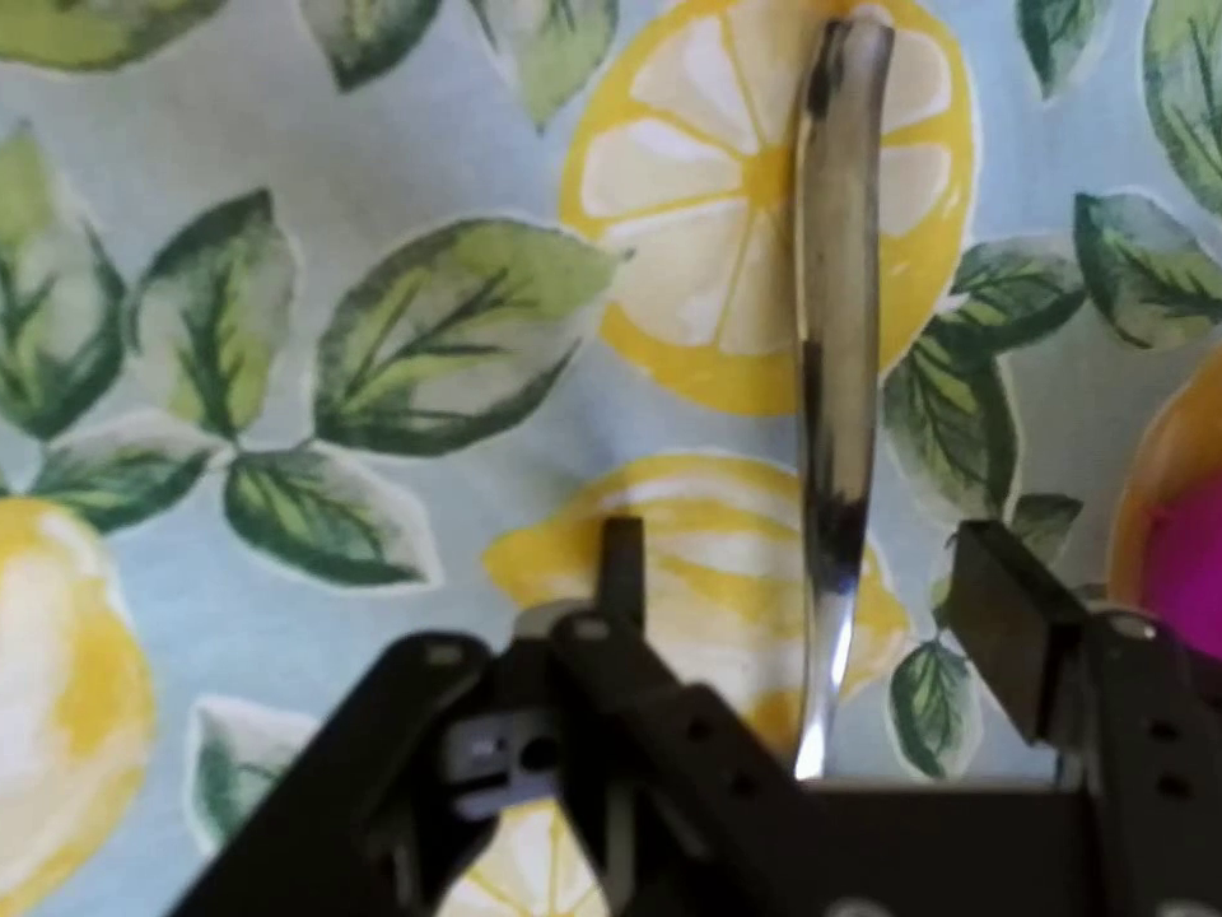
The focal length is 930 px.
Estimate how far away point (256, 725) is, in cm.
15.8
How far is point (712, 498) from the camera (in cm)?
17.3
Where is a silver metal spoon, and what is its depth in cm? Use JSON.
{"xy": [835, 154], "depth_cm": 15.9}
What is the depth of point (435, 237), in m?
0.15
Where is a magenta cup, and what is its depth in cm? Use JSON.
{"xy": [1221, 533], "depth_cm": 18.0}
